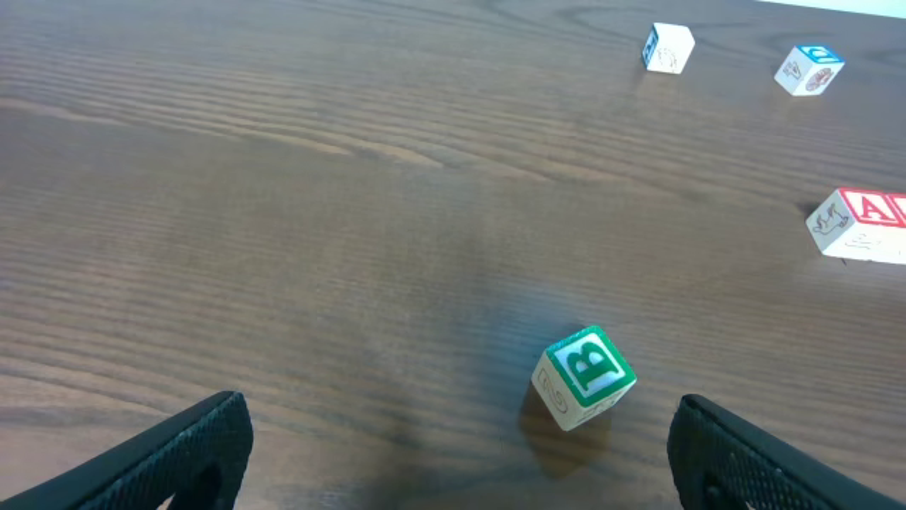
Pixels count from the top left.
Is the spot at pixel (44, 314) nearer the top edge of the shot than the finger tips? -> yes
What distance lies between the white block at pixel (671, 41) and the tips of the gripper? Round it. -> 40cm
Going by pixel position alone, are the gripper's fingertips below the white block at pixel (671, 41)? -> yes
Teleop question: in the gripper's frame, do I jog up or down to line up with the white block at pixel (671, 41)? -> up
